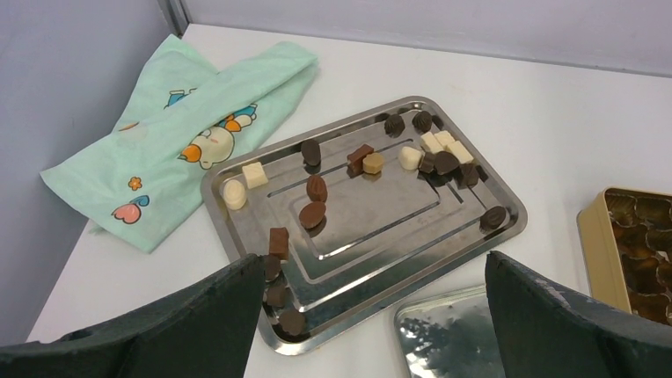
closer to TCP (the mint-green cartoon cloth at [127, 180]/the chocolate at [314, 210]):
The chocolate.
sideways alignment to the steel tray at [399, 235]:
2.8 cm right.
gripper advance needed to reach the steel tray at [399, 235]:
18.9 cm.
